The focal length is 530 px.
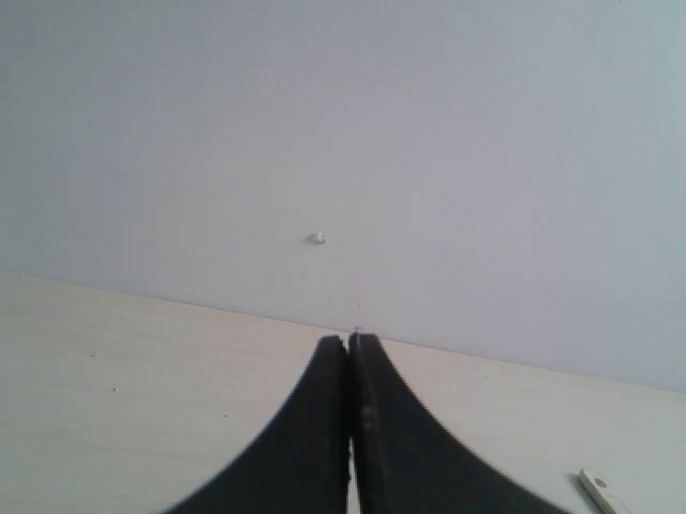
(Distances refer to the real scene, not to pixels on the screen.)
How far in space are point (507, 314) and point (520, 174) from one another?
0.218m

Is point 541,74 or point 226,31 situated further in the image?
point 541,74

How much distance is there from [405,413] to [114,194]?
0.639 meters

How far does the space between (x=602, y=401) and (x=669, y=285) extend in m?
0.216

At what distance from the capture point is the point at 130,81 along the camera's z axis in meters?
0.611

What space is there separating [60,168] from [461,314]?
573 mm

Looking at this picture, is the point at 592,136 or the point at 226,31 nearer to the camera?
the point at 226,31

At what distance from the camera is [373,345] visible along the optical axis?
0.107m

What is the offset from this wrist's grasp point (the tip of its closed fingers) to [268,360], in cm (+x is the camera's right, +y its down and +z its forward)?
(-8.8, 11.9, 50.5)

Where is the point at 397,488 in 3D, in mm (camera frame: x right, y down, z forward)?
(7, 30, 62)

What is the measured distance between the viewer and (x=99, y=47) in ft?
1.948

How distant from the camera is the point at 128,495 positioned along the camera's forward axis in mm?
385

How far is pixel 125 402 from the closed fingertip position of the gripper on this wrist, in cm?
42.8

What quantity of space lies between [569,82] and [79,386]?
0.674 m

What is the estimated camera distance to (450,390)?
688mm

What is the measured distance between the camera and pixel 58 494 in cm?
36.8

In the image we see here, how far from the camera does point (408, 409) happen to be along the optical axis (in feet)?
0.275

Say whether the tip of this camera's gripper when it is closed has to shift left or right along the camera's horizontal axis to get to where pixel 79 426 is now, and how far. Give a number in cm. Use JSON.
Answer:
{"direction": "left", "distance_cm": 21.5}

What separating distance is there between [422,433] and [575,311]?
83.5cm

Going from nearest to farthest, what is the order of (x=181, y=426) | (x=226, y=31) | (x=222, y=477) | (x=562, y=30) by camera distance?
(x=222, y=477)
(x=181, y=426)
(x=226, y=31)
(x=562, y=30)

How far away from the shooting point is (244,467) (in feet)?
0.227

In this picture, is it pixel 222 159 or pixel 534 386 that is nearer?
pixel 222 159

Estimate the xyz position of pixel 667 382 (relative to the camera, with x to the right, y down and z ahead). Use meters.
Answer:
(0.558, 0.256, 0.912)

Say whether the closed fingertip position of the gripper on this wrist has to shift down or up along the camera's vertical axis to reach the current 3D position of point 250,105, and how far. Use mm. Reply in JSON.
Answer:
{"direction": "up", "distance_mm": 187}

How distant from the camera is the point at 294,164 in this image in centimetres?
67.5

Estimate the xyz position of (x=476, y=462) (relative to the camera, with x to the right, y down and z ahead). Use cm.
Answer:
(1.8, 3.0, 7.0)

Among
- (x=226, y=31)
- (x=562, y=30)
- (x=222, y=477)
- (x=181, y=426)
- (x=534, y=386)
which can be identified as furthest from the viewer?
(x=534, y=386)
